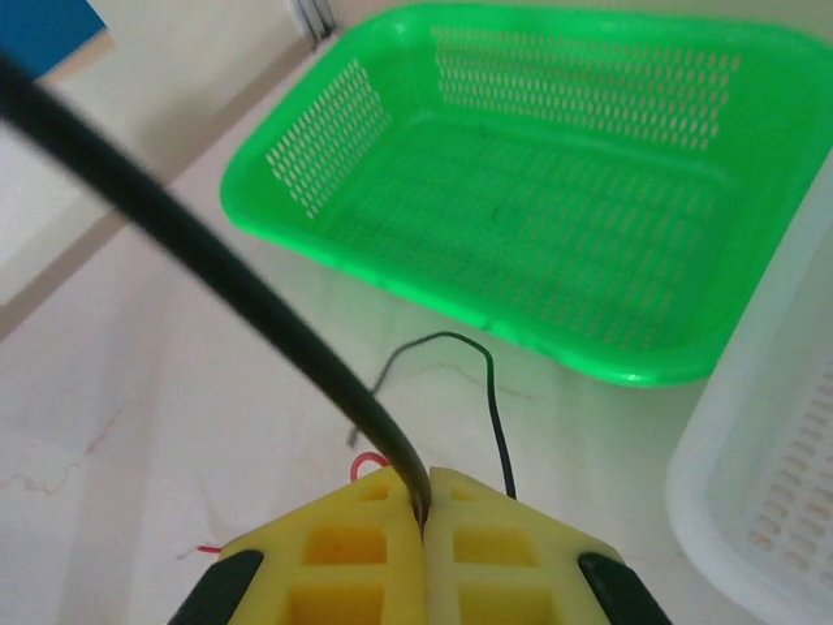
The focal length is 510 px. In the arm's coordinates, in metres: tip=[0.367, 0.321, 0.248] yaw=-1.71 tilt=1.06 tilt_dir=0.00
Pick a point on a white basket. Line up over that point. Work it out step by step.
White basket: at (750, 474)
Going straight down, the gripper lands at: (421, 495)
Error right in the picture: about 0.127 m
Error up in the picture: about 0.053 m
Picture right, in the arm's axes = (cos(yaw), sin(yaw)) = (cos(-1.71), sin(-1.71)) = (-0.139, -0.990)
Picture up, in the arm's axes = (-sin(yaw), cos(yaw)) = (0.990, -0.139)
Move = error right * picture right + error up * picture up = 0.127 * (-0.139, -0.990) + 0.053 * (0.990, -0.139) = (0.035, -0.133) m
New position = tip + move = (0.367, 0.321) + (0.035, -0.133) = (0.402, 0.188) m
Length of the move = sqrt(0.035^2 + (-0.133)^2) = 0.138 m
Lined up already (within 0.02 m)? 0.138 >= 0.02, so no
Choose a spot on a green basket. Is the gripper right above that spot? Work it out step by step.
Green basket: at (577, 181)
Going straight down, the gripper lands at: (421, 495)
Error right in the picture: about 0.076 m
Error up in the picture: about 0.292 m
Picture right, in the arm's axes = (cos(yaw), sin(yaw)) = (cos(-1.71), sin(-1.71)) = (-0.139, -0.990)
Picture up, in the arm's axes = (-sin(yaw), cos(yaw)) = (0.990, -0.139)
Move = error right * picture right + error up * picture up = 0.076 * (-0.139, -0.990) + 0.292 * (0.990, -0.139) = (0.279, -0.116) m
New position = tip + move = (0.367, 0.321) + (0.279, -0.116) = (0.646, 0.205) m
Length of the move = sqrt(0.279^2 + (-0.116)^2) = 0.302 m
Lined up (within 0.02 m)? 0.302 >= 0.02, so no
